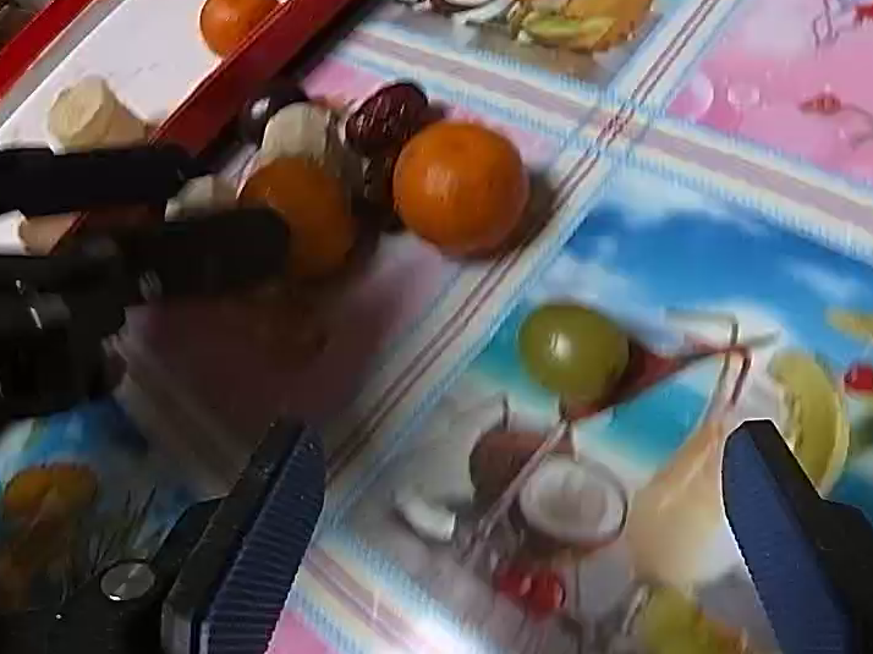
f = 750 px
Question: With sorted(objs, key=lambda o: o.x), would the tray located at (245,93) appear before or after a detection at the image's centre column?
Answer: before

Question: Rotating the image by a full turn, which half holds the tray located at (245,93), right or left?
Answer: left

